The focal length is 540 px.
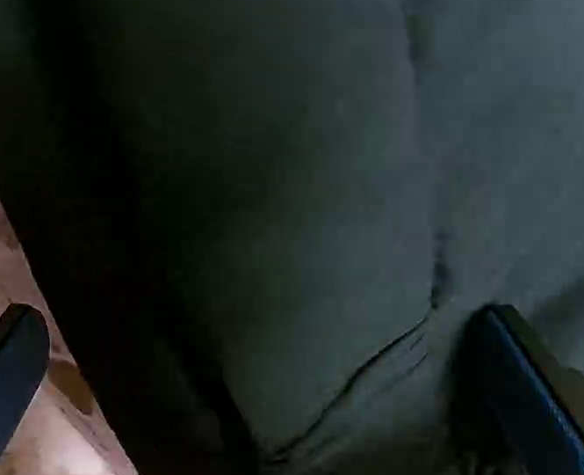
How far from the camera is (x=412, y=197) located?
3.64 inches

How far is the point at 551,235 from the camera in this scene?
4.49 inches

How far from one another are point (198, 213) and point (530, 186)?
0.071 meters

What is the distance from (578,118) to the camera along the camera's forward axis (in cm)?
11.1

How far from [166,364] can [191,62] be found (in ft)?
0.167

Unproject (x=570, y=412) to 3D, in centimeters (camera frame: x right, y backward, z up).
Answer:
(4.8, -8.2, -3.1)

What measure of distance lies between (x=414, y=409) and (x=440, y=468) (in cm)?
1.8

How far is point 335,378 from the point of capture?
9.4 cm

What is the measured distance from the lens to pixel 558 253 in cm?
11.7

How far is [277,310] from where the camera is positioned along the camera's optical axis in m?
0.087

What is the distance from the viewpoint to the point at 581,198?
116mm

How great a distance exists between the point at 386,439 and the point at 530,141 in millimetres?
68

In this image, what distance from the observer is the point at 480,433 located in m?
0.109

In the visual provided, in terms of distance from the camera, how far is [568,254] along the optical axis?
4.65 inches

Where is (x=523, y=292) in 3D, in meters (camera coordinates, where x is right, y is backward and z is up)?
(0.052, -0.115, -0.014)

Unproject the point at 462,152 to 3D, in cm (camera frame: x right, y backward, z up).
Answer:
(3.3, -10.0, 1.6)
